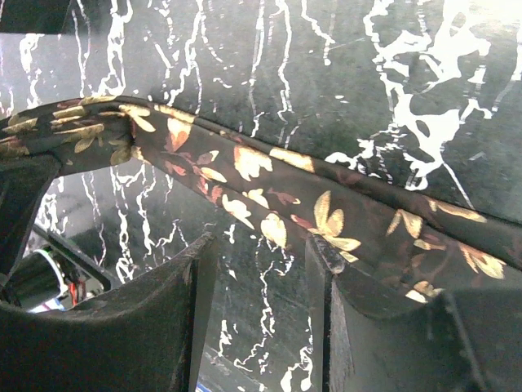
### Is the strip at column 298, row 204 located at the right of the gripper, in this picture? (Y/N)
Y

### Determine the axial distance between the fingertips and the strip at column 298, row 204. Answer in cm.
4 cm.

